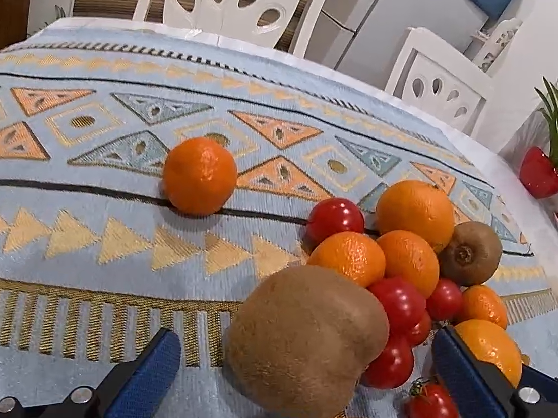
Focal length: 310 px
[request] Quick check: width of the big kiwi? [cm]
[reply] 5.1 centimetres.
[request] Length of the straight line joining the big kiwi located at column 304, row 349 and the patterned tablecloth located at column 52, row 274? [cm]
[reply] 11.3 centimetres.
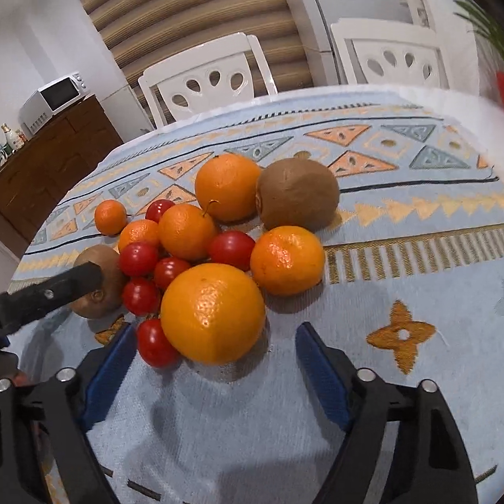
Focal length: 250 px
[request] Quick check: width of the large orange? [cm]
[reply] 5.5 centimetres.
[request] Length of the straight line joining the large orange located at column 213, row 313 and the mandarin located at column 287, row 260? [cm]
[reply] 4.9 centimetres.
